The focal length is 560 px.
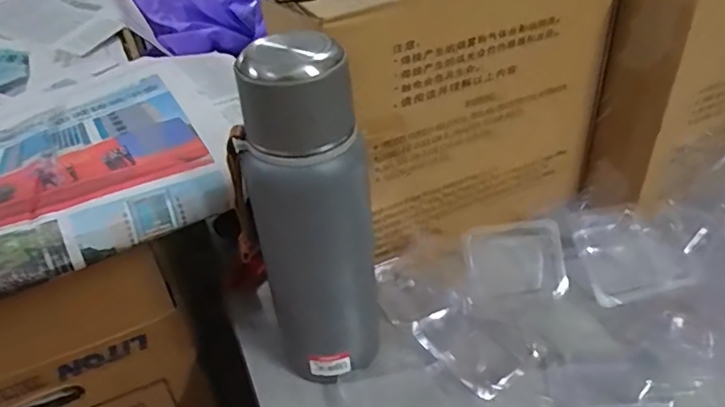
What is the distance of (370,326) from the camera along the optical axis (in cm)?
45.8

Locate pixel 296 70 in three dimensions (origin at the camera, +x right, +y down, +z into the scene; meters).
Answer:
(-0.036, -0.073, 0.310)

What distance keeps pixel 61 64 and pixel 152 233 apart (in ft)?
1.194

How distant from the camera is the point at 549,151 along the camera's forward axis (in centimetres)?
56.3

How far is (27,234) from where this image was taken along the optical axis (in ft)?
1.223

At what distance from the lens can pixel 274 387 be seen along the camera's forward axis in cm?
46.1

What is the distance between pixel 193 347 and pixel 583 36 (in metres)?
0.490

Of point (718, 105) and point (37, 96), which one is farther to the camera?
point (37, 96)

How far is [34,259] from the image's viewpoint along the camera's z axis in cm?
37.0

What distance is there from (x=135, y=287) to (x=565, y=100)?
43.3 cm

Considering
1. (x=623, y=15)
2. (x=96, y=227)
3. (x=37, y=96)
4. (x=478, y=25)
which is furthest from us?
(x=37, y=96)

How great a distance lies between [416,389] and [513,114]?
25.7 centimetres

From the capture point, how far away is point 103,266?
0.469 meters

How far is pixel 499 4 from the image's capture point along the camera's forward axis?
1.446 ft

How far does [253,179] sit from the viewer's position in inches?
14.27

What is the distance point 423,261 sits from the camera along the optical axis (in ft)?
1.716

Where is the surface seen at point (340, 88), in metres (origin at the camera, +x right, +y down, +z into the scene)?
(-0.013, -0.067, 0.328)

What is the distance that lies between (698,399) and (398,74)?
1.083 ft

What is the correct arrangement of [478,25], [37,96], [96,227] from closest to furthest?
[96,227]
[478,25]
[37,96]

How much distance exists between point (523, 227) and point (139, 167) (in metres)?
0.339

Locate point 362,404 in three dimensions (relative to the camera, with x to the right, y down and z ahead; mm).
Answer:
(0, 161, 453)

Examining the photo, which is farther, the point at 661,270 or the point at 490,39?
the point at 661,270

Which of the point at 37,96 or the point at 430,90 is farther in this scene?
the point at 37,96
